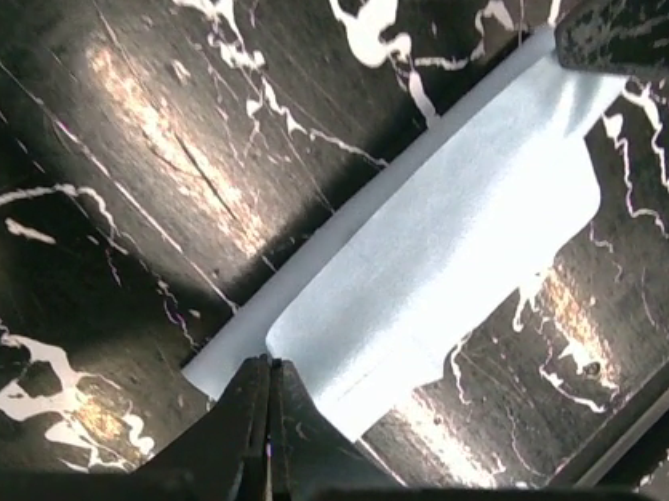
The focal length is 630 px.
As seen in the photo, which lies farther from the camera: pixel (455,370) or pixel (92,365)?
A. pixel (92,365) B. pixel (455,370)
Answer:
B
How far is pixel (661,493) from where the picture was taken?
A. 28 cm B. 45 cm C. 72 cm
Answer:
A
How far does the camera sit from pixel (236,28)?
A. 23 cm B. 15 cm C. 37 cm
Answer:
B
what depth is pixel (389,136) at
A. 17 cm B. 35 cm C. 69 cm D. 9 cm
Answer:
A
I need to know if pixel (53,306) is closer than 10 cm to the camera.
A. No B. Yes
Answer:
A
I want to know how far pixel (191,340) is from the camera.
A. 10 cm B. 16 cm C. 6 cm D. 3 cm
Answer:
B
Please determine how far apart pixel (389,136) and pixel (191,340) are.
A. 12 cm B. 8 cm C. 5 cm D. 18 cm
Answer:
B
